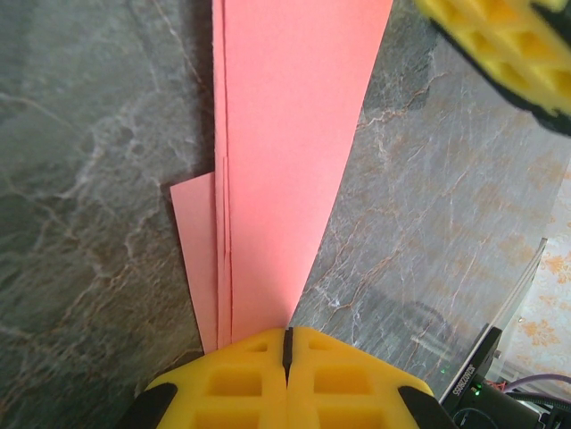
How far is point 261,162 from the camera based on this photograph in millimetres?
67

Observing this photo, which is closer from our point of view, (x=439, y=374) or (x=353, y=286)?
(x=353, y=286)

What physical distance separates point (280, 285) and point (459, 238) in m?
0.143

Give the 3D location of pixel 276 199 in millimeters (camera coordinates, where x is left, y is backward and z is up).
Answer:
(1, -73, 3)

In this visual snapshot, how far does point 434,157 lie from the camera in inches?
5.08

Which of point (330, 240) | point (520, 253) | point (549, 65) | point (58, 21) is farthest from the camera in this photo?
point (520, 253)

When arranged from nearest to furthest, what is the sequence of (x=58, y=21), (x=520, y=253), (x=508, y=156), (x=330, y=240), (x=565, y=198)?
1. (x=58, y=21)
2. (x=330, y=240)
3. (x=508, y=156)
4. (x=520, y=253)
5. (x=565, y=198)

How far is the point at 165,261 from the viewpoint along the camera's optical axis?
0.202 feet

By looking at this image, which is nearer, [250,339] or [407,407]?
[407,407]

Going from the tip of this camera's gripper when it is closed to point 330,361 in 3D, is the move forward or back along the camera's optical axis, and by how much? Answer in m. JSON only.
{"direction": "back", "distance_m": 0.022}

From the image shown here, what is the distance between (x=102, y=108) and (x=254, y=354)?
55mm

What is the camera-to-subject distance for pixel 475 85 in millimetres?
136

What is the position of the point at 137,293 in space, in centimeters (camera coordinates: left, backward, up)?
(2.4, -6.0, -1.3)

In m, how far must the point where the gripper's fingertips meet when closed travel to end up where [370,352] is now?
0.070

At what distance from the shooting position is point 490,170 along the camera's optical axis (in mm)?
188

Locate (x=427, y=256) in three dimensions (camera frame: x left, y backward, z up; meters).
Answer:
(-0.067, -0.160, -0.019)

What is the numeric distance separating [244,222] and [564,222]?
23.80 inches

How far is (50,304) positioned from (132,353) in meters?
0.019

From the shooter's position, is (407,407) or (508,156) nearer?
(407,407)

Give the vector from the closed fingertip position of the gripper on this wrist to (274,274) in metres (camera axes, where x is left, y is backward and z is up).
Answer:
(0.003, 0.013, 0.021)

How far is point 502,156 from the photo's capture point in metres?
0.199

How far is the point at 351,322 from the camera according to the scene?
0.125 meters

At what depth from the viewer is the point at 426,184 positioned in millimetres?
132

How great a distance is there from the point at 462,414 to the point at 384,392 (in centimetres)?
36.2

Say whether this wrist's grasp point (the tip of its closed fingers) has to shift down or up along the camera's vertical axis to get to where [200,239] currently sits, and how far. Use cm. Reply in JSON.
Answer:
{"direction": "up", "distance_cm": 3.0}

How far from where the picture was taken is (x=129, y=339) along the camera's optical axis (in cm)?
6.1

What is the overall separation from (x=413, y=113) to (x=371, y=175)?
2.5 cm
